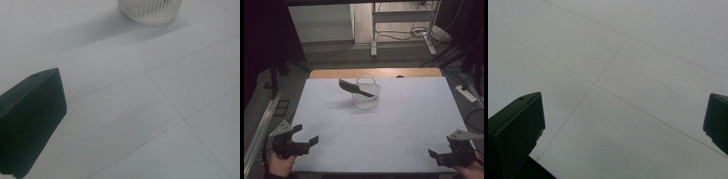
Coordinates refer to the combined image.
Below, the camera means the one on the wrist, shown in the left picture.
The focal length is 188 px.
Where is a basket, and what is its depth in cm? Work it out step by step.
Pixel: (151, 8)
Opposite edges: (118, 7), (179, 7)
Apparent size = 179 - 118 = 61 px
Physical size ~ 11.5 cm
Depth = focal length * physical size / apparent size = 188 * 11.5 / 61 = 35.4 cm
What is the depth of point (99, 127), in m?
0.221
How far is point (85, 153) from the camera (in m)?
0.201
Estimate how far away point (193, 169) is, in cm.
21.4
